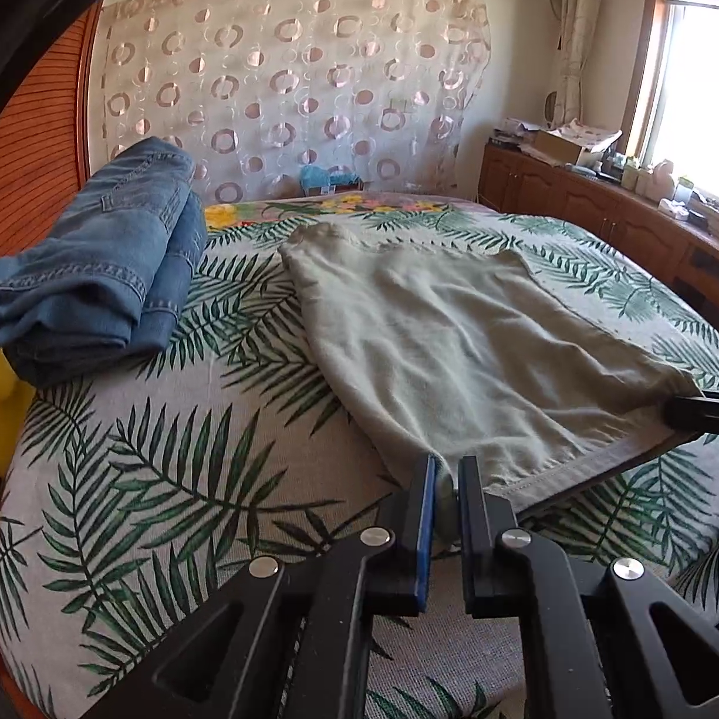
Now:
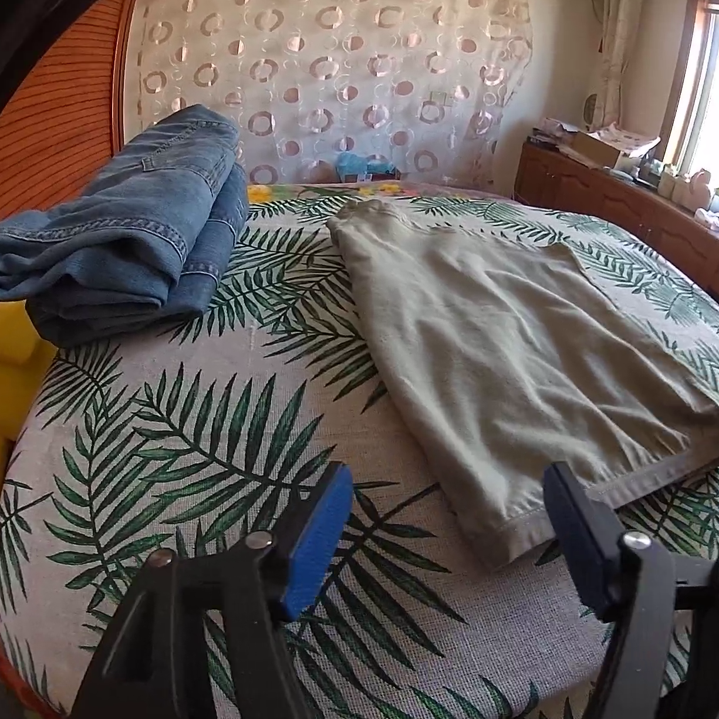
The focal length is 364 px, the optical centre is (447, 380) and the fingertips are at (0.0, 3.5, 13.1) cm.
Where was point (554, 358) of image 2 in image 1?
[496, 368]
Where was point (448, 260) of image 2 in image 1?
[394, 278]
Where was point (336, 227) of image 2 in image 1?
[286, 253]
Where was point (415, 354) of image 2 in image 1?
[360, 370]
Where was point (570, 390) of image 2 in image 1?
[512, 397]
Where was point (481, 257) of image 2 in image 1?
[428, 271]
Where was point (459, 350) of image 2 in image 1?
[401, 366]
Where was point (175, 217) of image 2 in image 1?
[132, 259]
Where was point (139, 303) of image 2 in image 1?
[106, 344]
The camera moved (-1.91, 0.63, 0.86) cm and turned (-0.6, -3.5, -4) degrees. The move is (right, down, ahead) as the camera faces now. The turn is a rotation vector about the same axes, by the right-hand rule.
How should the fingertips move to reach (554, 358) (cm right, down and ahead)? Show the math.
Same point in image 1: (496, 368)
Lens distortion: too large to triangulate
Depth by eye ≈ 19.9 cm
Right of the camera ≈ 6.0 cm
Down from the camera ≈ -1.3 cm
From the fingertips = (right, down, depth) - fingertips = (6.0, -1.3, 19.9) - (0.0, 3.5, 13.1) = (6.0, -4.8, 6.8) cm
Between the fingers? no
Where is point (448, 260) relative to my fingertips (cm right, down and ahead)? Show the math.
Same point in image 1: (394, 278)
Lens distortion: too large to triangulate
Depth by eye ≈ 25.5 cm
Right of the camera ≈ 0.1 cm
Down from the camera ≈ -8.8 cm
From the fingertips = (right, down, depth) - fingertips = (0.1, -8.8, 25.5) - (0.0, 3.5, 13.1) = (0.1, -12.3, 12.4) cm
Between the fingers? no
